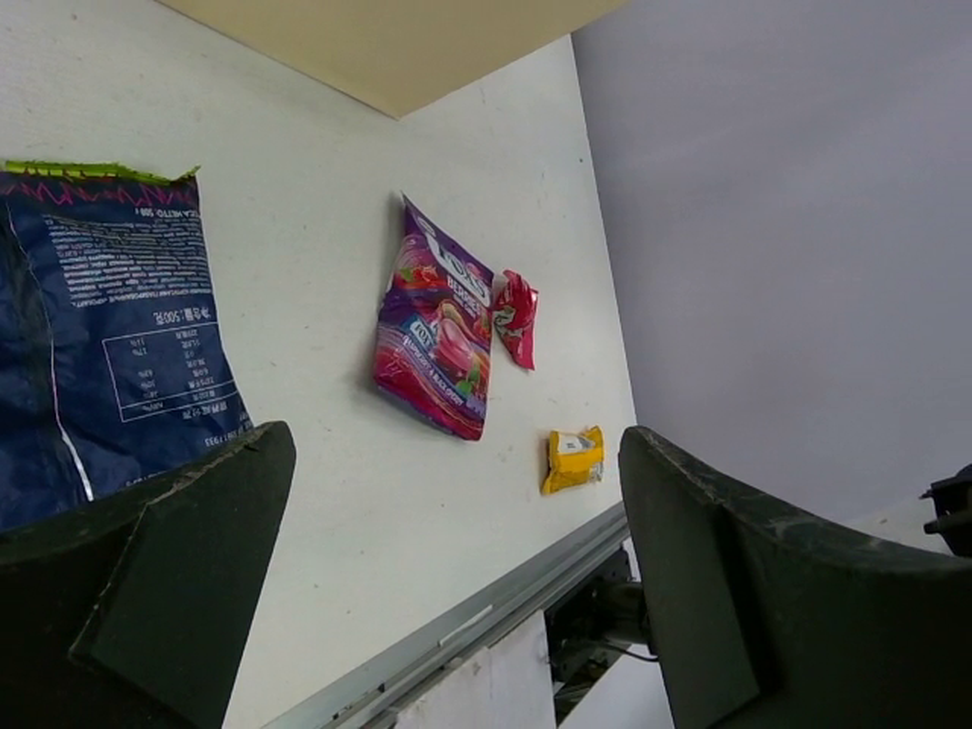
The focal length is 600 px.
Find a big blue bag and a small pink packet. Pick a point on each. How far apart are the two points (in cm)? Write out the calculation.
Big blue bag: at (119, 394), depth: about 23.5 cm
Small pink packet: at (514, 312), depth: about 56.1 cm
Offset in the image plane: about 19.0 cm
Depth offset = 56.1 - 23.5 = 32.6 cm
Distance = sqrt(offset in the image plane^2 + depth offset^2) = sqrt(19.0^2 + 32.6^2) = 37.7 cm
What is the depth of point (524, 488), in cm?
57.4
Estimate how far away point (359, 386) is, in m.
0.42
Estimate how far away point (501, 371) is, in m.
0.57
